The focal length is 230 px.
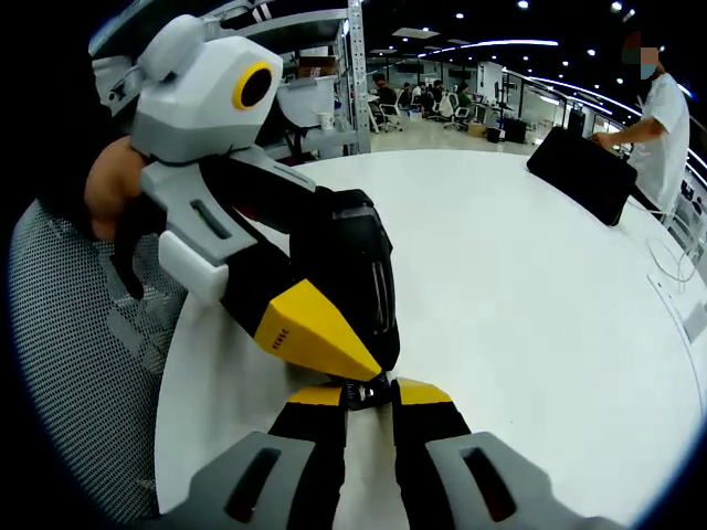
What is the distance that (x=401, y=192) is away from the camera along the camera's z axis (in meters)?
0.290

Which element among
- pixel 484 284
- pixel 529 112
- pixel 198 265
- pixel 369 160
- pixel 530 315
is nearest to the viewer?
pixel 198 265

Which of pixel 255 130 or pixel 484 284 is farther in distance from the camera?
pixel 484 284

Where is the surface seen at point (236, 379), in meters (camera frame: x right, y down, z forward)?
(-0.083, 0.071, 0.127)

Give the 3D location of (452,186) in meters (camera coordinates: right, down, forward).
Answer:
(0.126, -0.121, 0.300)

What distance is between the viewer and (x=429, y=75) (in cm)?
372.5

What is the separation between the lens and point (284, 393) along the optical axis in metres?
0.121

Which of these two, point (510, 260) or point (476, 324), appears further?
point (510, 260)

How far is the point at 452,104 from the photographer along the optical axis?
11.673ft

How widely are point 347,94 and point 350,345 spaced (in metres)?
1.528

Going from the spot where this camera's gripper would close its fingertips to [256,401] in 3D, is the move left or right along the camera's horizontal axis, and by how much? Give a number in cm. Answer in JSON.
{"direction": "left", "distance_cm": 6.9}

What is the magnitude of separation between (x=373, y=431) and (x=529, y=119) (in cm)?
580.1

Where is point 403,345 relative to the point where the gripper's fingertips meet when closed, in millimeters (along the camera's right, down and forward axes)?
(21, -16, 15)

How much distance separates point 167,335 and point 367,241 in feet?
0.715

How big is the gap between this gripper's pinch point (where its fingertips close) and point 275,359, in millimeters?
63

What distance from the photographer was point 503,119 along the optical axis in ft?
10.073

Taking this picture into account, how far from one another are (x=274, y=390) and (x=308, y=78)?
1.143m

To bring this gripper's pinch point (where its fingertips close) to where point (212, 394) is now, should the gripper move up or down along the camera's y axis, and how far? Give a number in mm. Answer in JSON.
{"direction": "down", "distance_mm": 21}

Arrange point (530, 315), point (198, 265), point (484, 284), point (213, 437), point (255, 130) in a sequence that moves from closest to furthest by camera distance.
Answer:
point (198, 265)
point (213, 437)
point (255, 130)
point (530, 315)
point (484, 284)

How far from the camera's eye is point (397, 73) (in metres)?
3.839

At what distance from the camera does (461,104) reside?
346.8cm

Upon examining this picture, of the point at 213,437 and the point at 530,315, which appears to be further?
the point at 530,315

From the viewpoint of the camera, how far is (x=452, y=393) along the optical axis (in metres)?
0.114

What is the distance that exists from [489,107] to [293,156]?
4.377 meters

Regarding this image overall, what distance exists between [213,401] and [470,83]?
5.959m

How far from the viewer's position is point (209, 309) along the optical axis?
0.172 metres

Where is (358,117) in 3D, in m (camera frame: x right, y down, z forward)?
(-0.019, -0.588, 0.756)
